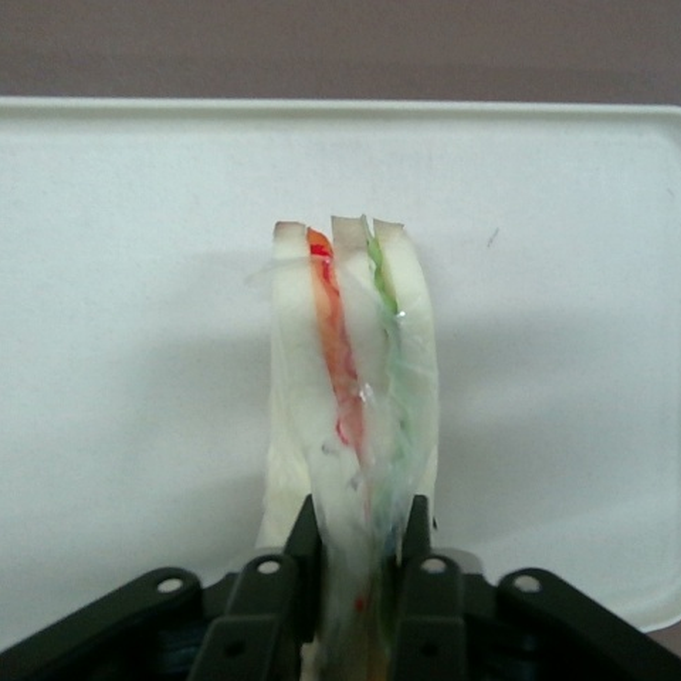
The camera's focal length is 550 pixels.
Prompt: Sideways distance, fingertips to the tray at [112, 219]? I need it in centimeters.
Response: 10.3 cm to the left

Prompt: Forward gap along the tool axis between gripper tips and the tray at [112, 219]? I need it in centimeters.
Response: 6.5 cm

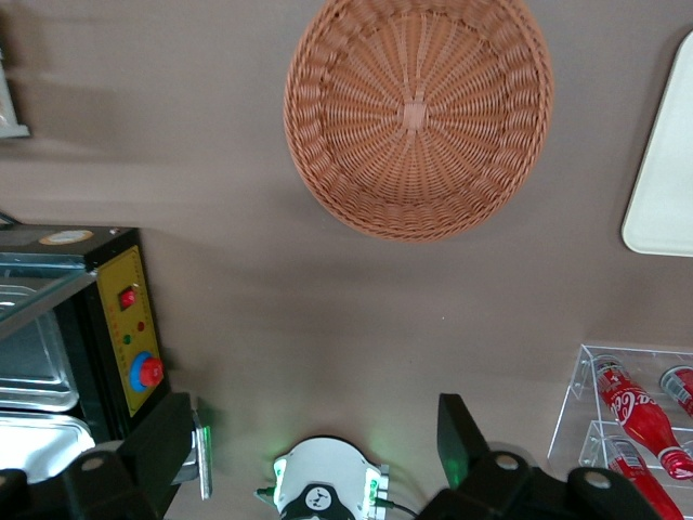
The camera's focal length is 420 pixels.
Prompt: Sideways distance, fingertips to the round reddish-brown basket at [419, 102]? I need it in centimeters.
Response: 9.8 cm to the right

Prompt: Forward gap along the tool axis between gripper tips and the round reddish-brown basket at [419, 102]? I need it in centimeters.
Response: 37.2 cm

